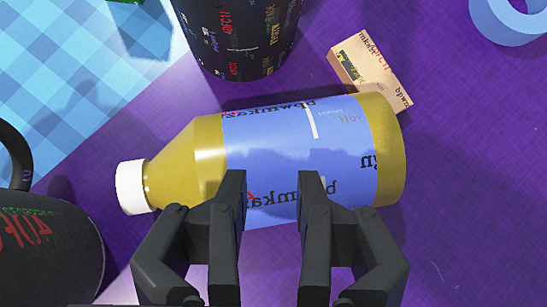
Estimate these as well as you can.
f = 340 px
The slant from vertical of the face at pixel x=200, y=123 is 40 deg.
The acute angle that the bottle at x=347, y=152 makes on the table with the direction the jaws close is 10 deg.
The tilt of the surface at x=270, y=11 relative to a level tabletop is 90 deg.
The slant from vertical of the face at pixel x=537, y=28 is 89 deg.
